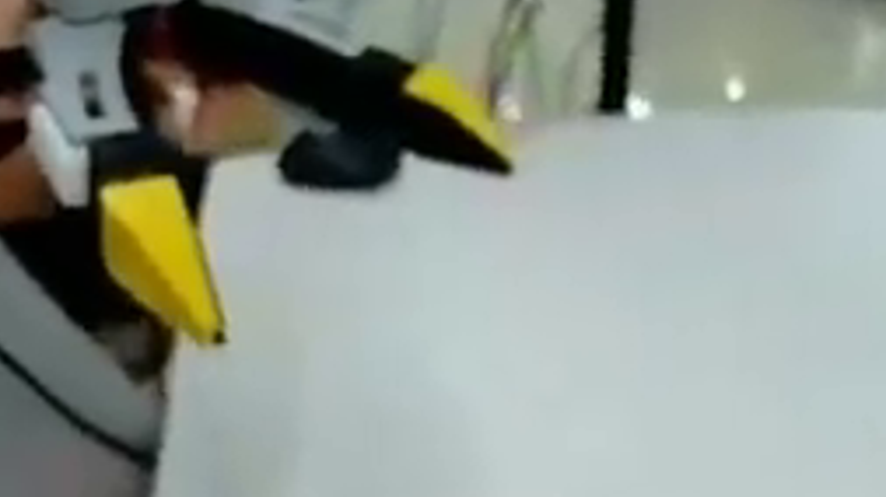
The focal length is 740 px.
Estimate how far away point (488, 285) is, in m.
0.441
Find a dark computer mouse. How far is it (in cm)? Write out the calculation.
Pixel: (323, 159)
Edges: (278, 161), (400, 161)
Apparent span = 400 - 278 = 122 px
Physical span ≈ 9.4 cm
Depth = focal length × physical span / apparent span = 740 × 9.4 / 122 = 57.0 cm
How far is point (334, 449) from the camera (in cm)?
34.4
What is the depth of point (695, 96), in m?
2.698
